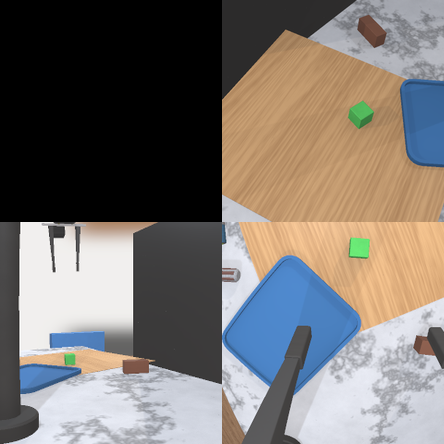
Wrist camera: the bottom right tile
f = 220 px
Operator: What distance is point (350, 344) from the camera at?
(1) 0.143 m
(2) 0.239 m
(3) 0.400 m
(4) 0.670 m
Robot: (3)
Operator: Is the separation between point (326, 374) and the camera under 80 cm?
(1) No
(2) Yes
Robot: (2)
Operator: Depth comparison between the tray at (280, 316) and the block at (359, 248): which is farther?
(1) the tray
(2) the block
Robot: (1)
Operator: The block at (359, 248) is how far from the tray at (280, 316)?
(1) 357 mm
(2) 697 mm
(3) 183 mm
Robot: (3)
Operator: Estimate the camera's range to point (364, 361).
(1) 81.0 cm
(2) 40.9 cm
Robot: (2)
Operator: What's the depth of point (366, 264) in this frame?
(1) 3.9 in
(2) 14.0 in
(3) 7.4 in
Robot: (2)
